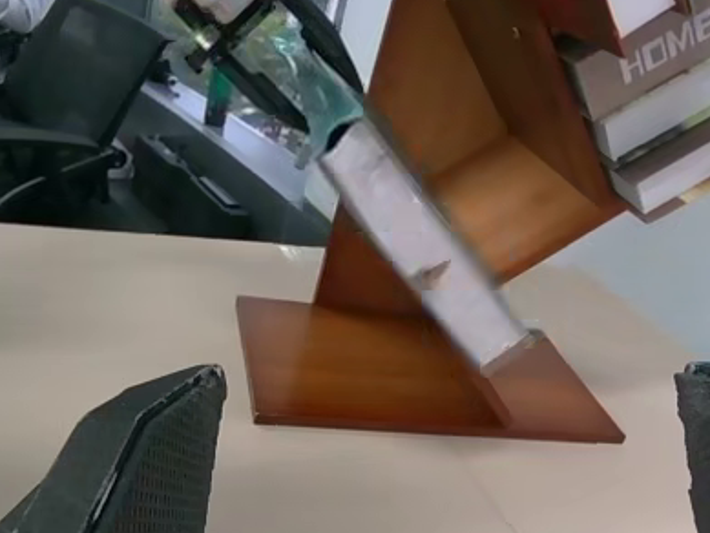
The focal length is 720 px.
<question>Which has more distance from the camera: the spot at pixel (626, 15) or the spot at pixel (506, 438)? Format: JSON</question>
<answer>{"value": "spot at pixel (506, 438)"}</answer>
<question>How far does the spot at pixel (506, 209) lie from the point of view of this shot? (Unit: millimetres) Format: JSON</question>
<answer>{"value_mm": 500}</answer>
<question>Estimate the real-world distance between the spot at pixel (506, 438) and the spot at pixel (674, 130). (Unit: millimetres) Format: JSON</question>
<answer>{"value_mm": 227}</answer>
<question>Measure the straight-line distance from the spot at pixel (626, 77) to the spot at pixel (389, 252). (Unit: millimetres) Format: JSON</question>
<answer>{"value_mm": 156}</answer>
<question>Report the depth value at the spot at pixel (389, 252). (Unit: millimetres) Format: JSON</question>
<answer>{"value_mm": 404}</answer>
<question>At what distance from the camera does the spot at pixel (674, 130) appear? (Unit: millimetres) Format: JSON</question>
<answer>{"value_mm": 410}</answer>
<question>How far does the spot at pixel (639, 110) lie from the point of view of this shot? (Unit: millimetres) Format: JSON</question>
<answer>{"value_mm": 395}</answer>
<question>Range to the spot at pixel (626, 77)? (Unit: millimetres) Format: JSON</question>
<answer>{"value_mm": 379}</answer>
